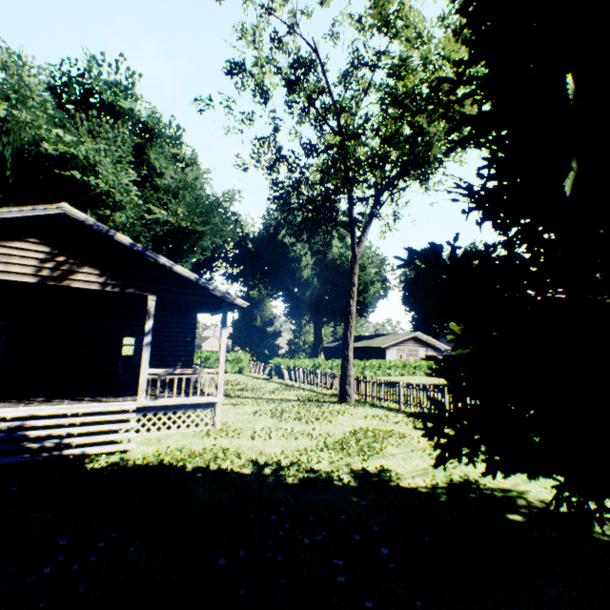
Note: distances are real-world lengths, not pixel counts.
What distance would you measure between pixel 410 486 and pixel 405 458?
70.7 inches

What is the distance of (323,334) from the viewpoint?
69.1m

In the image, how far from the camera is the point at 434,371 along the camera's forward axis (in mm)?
4523

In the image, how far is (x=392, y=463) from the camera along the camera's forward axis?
797cm

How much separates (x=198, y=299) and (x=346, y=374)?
30.5 feet

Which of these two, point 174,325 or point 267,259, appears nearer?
point 174,325

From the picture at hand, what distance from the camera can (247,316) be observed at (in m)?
68.3

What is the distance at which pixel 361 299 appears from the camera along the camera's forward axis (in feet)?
132

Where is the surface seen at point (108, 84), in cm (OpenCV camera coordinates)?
(-1748, -1960, 2709)

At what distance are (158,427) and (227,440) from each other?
3.01 meters

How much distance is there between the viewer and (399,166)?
1898 cm

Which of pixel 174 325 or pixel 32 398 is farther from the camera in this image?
pixel 174 325

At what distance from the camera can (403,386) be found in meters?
15.7

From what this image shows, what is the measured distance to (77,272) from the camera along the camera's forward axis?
359 inches

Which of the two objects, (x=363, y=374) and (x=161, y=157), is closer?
(x=161, y=157)

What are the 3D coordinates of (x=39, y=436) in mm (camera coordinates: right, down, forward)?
(-7282, 3595, 8367)

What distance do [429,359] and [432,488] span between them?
9.39ft

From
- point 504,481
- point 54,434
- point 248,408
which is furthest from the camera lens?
point 248,408

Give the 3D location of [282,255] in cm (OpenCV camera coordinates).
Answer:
(-315, -690, 4288)

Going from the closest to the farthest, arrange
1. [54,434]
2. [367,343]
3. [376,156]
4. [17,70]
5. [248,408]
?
[54,434], [248,408], [376,156], [17,70], [367,343]

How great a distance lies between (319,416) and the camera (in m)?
13.2

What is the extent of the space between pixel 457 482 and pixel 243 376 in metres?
26.0

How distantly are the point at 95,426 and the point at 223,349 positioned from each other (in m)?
4.29
